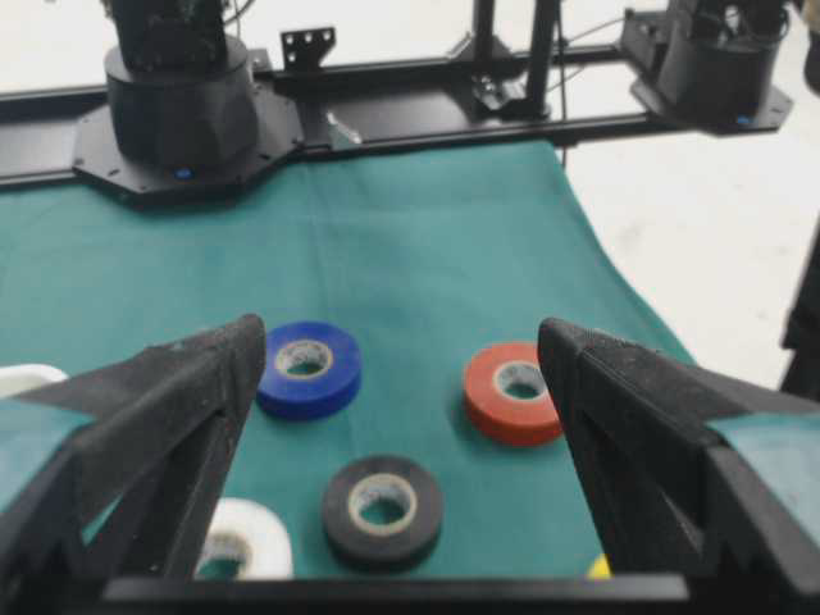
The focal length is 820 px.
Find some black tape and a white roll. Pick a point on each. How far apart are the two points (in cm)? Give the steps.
Black tape: pixel (393, 551), depth ≈ 42.5 cm
White roll: pixel (246, 534), depth ≈ 42.9 cm
Difference across the image ≈ 7.8 cm
Depth difference = 42.9 - 42.5 = 0.4 cm
Straight-line distance = √(difference across the image² + depth difference²) = √(7.8² + 0.4²) = 7.8 cm
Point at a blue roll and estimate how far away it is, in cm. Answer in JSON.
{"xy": [311, 378], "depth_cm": 52.1}
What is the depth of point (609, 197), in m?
2.204
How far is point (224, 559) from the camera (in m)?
0.434
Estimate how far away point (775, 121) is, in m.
0.812
